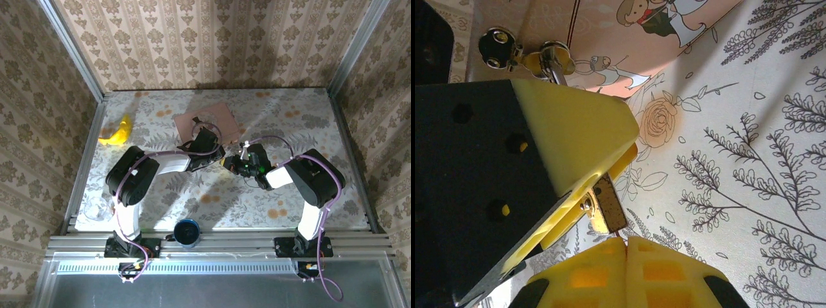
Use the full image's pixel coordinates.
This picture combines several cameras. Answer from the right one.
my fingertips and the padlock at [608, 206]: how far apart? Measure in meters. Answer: Looks like 0.020 meters.
